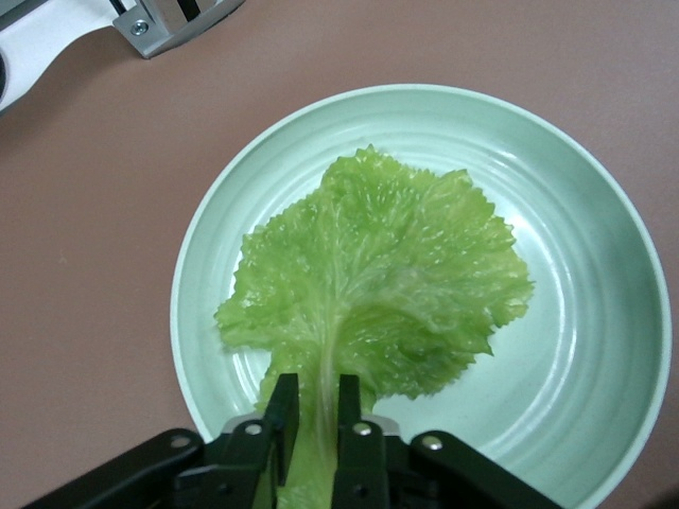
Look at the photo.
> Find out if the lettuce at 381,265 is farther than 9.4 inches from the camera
no
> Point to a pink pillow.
This image doesn't seem to have a pink pillow in it.
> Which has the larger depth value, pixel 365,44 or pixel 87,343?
pixel 365,44
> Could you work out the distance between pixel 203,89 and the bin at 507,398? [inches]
I can't find the bin in this picture.
